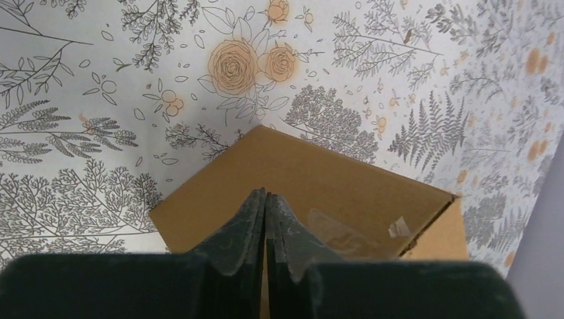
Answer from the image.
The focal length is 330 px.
the spot at (48, 199) observed depth = 197 mm
nearest pick (the spot at (179, 95), the spot at (371, 182)) = the spot at (371, 182)
front-most of the spot at (63, 249), the spot at (504, 179) = the spot at (63, 249)
